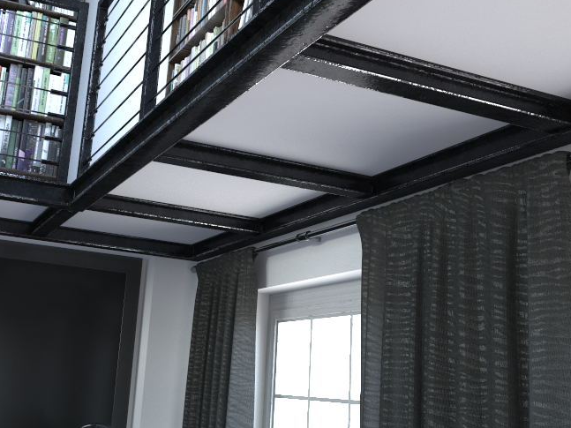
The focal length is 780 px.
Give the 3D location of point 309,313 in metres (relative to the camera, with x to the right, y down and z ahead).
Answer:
(0.10, 0.43, 3.43)

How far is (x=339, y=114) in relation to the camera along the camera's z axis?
7.13ft

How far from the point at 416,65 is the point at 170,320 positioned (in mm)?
2776

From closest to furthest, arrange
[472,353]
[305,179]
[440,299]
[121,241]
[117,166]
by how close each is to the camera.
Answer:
[472,353] < [440,299] < [117,166] < [305,179] < [121,241]

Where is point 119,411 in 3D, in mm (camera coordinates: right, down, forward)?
(-881, 1048, 4151)

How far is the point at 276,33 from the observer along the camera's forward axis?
1524 mm

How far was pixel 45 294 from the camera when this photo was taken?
407 centimetres

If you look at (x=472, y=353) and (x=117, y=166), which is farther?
(x=117, y=166)

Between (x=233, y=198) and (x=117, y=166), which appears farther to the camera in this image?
(x=233, y=198)

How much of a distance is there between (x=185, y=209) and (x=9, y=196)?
75cm

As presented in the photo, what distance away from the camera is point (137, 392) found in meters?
4.20

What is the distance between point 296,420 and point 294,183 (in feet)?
4.14

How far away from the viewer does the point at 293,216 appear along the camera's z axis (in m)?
3.32

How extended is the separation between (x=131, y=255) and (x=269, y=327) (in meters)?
0.98

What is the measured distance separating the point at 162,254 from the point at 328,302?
1.23 m

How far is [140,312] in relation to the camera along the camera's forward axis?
4.35 metres

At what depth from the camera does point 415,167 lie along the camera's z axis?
2.61 metres

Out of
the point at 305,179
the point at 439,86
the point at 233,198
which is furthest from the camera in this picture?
the point at 233,198

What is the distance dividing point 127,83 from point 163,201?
1.31 m

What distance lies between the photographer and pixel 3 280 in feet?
13.1

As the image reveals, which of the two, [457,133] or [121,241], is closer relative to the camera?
[457,133]

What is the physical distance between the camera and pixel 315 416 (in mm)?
3319

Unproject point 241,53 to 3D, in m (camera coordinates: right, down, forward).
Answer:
(-0.10, -0.36, 1.76)
